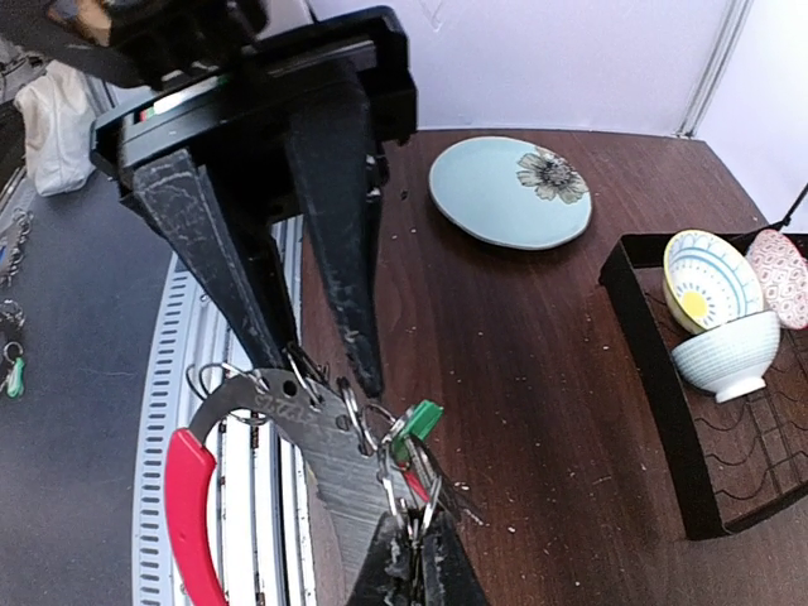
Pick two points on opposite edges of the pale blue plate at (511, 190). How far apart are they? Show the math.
Real size ~ 19.5 cm
Edge pixels: (429, 172), (591, 213)
Size in the image = sqrt((591 - 429)**2 + (213 - 172)**2) = 167 px
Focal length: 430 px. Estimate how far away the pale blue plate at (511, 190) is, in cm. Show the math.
Depth = focal length * real size / size in the image = 430 * 19.5 / 167 = 50.2 cm
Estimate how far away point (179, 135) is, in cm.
9.4
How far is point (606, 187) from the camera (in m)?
0.522
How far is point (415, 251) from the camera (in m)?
0.445
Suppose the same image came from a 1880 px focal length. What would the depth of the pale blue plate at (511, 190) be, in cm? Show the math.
Depth = focal length * real size / size in the image = 1880 * 19.5 / 167 = 219.5 cm
